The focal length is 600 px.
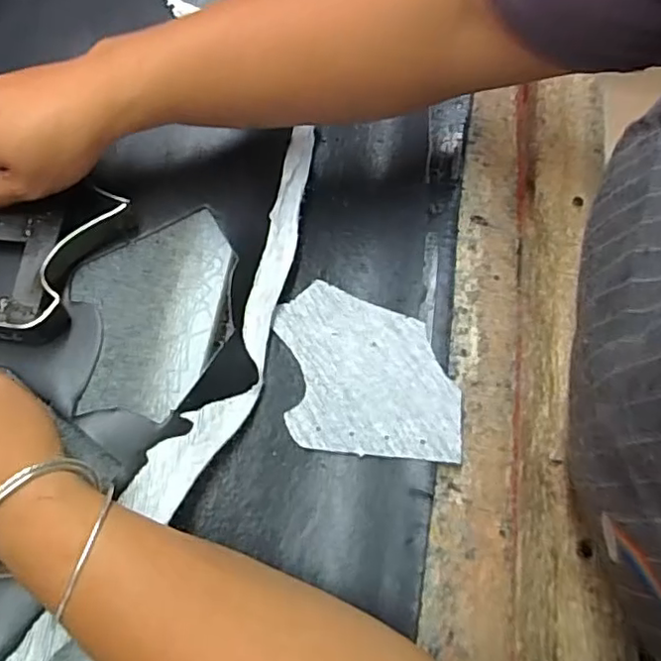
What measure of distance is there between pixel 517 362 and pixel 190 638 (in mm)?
250

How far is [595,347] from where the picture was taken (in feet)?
0.83

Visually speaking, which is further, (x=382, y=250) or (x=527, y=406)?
(x=382, y=250)

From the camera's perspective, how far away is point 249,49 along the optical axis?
11.73 inches

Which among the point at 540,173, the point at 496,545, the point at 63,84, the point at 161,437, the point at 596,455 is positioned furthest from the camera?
the point at 540,173

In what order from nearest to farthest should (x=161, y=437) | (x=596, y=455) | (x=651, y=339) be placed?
(x=651, y=339) < (x=596, y=455) < (x=161, y=437)

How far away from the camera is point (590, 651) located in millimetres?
328

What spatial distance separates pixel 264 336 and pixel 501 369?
0.485 ft

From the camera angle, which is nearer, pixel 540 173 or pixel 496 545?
pixel 496 545

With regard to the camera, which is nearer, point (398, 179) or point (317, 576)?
point (317, 576)

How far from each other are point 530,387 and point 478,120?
0.20 metres

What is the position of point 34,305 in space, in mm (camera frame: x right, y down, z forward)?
(-172, -15, 324)

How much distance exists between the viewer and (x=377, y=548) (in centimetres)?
36.2

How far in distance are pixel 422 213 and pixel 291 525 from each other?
0.22 meters

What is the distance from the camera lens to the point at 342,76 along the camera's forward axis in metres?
0.32

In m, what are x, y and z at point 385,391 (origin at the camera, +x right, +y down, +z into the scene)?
(0.030, 0.034, 0.386)

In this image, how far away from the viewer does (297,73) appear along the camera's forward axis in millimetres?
312

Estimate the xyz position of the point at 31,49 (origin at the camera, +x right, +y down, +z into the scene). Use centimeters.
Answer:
(-22.2, -21.0, 39.1)

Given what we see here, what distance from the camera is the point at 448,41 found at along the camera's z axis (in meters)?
0.32

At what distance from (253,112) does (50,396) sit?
200mm

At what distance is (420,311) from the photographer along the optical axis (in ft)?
1.32

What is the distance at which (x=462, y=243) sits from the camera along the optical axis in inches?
16.72

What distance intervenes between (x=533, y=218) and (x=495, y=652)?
0.25m
